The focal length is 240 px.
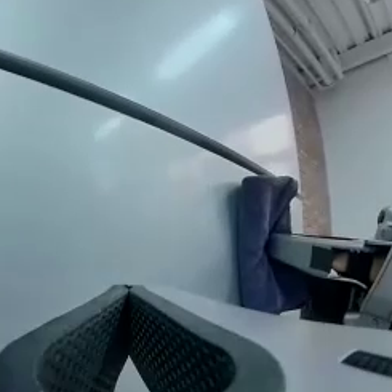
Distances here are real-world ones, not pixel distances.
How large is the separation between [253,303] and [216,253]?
71 millimetres

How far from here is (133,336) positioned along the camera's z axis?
0.102m

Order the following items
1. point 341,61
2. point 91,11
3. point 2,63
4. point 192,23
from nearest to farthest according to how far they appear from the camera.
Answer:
point 2,63
point 91,11
point 192,23
point 341,61

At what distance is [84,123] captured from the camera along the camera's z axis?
0.145 metres

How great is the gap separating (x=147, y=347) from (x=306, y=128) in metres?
2.851

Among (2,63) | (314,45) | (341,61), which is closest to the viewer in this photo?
(2,63)

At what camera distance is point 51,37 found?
0.428 ft

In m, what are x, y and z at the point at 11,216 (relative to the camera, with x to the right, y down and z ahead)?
(-0.099, 0.014, 0.108)

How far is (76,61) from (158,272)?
0.171 m

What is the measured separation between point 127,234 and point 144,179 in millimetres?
43

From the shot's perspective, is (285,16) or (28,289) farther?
(285,16)

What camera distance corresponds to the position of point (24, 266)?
11.2cm

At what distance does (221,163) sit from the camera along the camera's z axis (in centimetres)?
25.4

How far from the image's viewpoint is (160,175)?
0.191 m

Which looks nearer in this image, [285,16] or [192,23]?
[192,23]

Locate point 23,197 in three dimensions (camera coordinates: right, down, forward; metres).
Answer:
(-0.096, 0.003, 0.114)

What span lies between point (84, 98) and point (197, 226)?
0.466ft

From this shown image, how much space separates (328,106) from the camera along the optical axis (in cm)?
294.3

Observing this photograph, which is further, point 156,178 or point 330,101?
point 330,101

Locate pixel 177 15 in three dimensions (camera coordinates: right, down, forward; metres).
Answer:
(-0.012, -0.215, 0.248)

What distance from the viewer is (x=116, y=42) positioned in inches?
6.84

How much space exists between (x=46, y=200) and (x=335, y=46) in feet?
11.888

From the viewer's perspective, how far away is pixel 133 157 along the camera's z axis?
173mm
